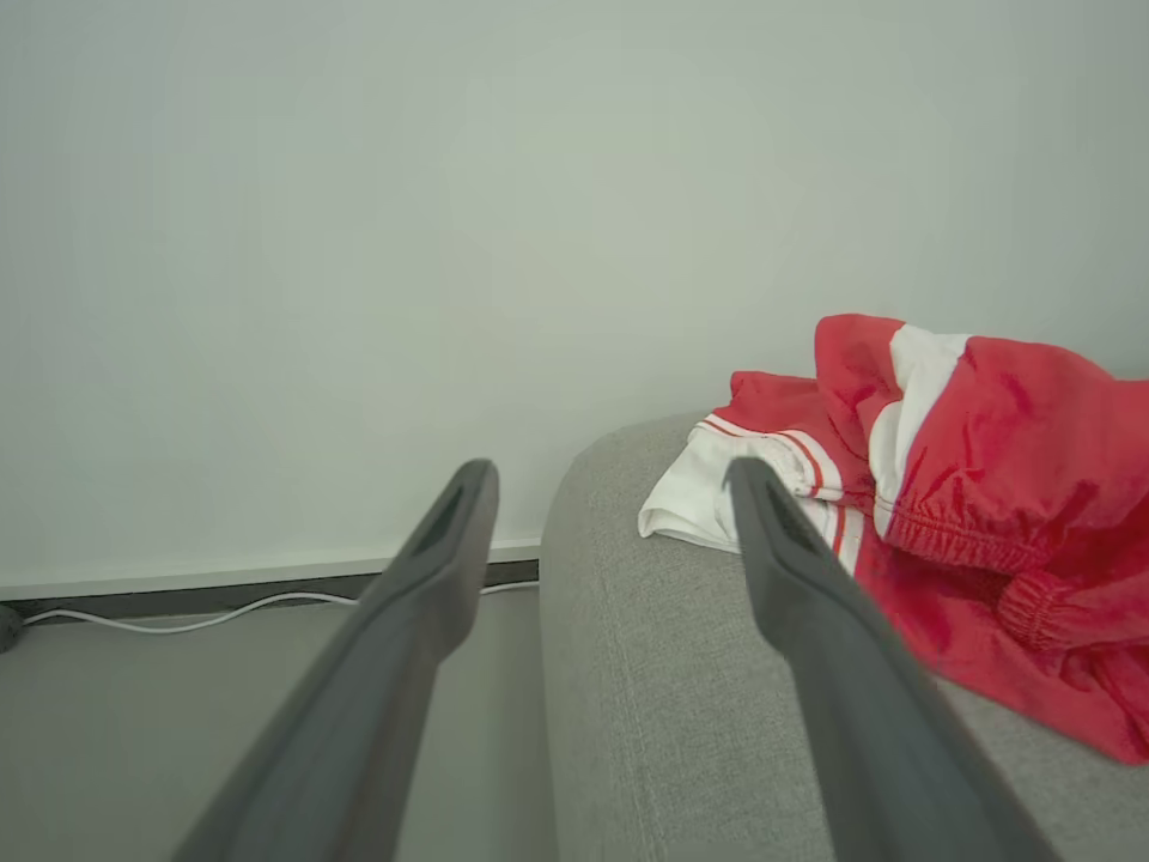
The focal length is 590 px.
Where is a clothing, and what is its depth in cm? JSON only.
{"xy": [1089, 524], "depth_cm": 19.5}
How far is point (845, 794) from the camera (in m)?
0.064
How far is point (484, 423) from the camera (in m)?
0.588
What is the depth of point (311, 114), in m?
0.429
